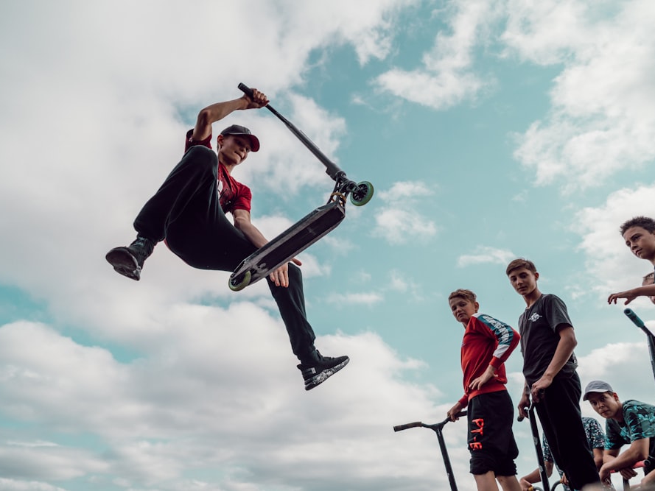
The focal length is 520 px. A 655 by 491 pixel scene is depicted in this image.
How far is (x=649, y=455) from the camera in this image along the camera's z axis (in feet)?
17.9

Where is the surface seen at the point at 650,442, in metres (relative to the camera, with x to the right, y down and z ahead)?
(3.36, 2.05, 5.50)

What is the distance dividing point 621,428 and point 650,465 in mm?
515

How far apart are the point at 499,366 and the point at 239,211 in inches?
119

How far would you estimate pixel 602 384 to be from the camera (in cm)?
619

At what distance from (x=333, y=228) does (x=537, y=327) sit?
7.68 feet

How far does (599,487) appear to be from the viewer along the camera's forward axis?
4227mm

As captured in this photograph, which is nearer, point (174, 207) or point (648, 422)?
point (174, 207)

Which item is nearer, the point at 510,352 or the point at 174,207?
the point at 174,207

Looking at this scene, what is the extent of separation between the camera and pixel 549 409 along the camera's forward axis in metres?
4.70

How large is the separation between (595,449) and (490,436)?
351cm

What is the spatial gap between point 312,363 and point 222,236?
1438 millimetres

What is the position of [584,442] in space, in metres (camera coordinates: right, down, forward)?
(2.22, 1.70, 4.54)

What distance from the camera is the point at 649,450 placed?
18.0 feet

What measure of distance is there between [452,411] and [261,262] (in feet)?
9.49

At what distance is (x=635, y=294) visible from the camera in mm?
4408

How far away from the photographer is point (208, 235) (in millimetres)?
4659

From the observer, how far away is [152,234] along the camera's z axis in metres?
4.28

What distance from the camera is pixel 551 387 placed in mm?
4763

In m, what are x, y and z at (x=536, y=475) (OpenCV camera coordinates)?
(3.21, 3.56, 8.08)
